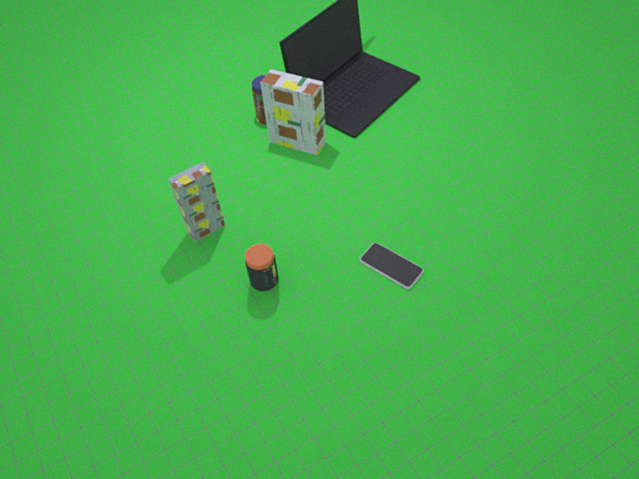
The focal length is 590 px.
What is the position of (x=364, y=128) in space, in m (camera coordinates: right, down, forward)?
(0.130, -0.318, 1.694)

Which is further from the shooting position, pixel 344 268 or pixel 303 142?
pixel 303 142

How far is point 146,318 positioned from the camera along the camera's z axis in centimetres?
134.5

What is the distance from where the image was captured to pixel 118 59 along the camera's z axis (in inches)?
77.43

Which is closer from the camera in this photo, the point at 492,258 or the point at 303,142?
the point at 492,258

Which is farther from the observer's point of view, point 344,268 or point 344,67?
point 344,67

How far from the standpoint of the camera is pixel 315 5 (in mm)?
2116

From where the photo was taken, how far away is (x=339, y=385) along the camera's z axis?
122.6 cm

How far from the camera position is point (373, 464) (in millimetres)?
1125

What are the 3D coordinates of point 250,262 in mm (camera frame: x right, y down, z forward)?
(-153, 50, 1302)

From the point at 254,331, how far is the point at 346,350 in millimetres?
209

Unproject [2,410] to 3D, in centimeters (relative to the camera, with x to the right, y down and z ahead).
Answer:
(-65.9, 35.6, 122.5)

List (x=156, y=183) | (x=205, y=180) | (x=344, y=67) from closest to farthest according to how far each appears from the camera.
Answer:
(x=205, y=180) → (x=156, y=183) → (x=344, y=67)

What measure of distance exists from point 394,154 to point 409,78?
12.82 inches

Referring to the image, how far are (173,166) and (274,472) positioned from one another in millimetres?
891

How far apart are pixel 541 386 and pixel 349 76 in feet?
3.577

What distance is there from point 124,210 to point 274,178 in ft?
1.329

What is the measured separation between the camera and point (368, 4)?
2104 mm

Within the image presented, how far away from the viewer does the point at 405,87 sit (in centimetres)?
179.2

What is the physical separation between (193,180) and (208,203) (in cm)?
9.2

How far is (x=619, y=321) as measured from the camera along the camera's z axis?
4.225ft

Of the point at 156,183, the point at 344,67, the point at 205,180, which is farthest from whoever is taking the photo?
the point at 344,67

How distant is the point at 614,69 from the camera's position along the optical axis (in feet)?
5.970
